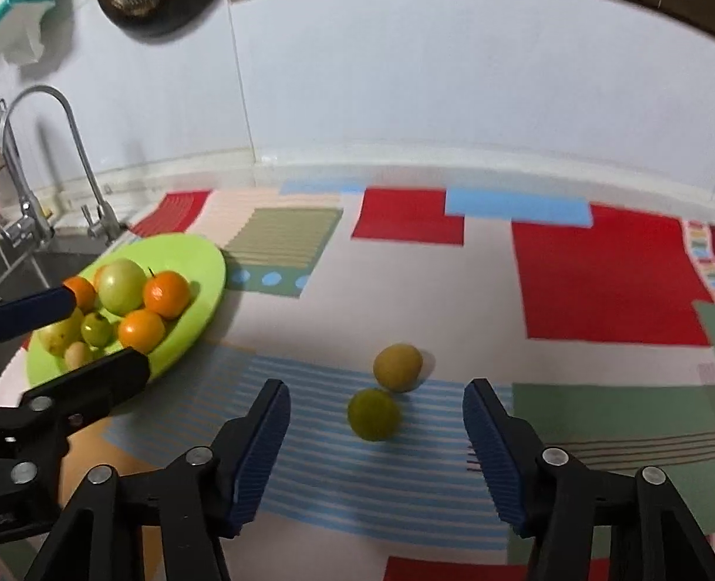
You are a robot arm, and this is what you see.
**Question:** closer one? the spot at pixel (191, 491) / the green fruit @ (372, 414)
Options: the green fruit @ (372, 414) | the spot at pixel (191, 491)
**Answer:** the spot at pixel (191, 491)

**Question:** Let me know the depth of the spot at pixel (613, 125).
Options: 294.1 centimeters | 61.4 centimeters | 28.0 centimeters | 134.3 centimeters
**Answer:** 28.0 centimeters

**Question:** Report the depth value at the spot at pixel (289, 451).
Options: 18.2 centimeters | 32.4 centimeters
**Answer:** 18.2 centimeters

**Question:** So which is further, the spot at pixel (162, 224) or the spot at pixel (373, 397)?
Options: the spot at pixel (373, 397) | the spot at pixel (162, 224)
**Answer:** the spot at pixel (162, 224)

**Question:** Distance from camera to the spot at pixel (199, 462): does it exceed 10 centimeters?
Options: No | Yes
**Answer:** No

